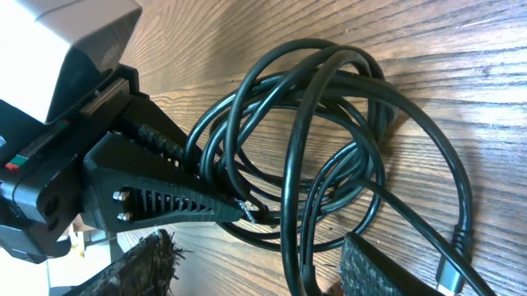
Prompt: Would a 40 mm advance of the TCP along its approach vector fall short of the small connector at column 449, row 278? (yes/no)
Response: No.

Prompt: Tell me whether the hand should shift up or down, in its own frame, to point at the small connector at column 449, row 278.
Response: Down.

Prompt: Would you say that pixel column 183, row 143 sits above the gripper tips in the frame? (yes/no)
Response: Yes.

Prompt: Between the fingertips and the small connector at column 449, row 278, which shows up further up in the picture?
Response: The fingertips.

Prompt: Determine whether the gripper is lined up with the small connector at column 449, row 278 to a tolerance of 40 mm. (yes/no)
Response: No.

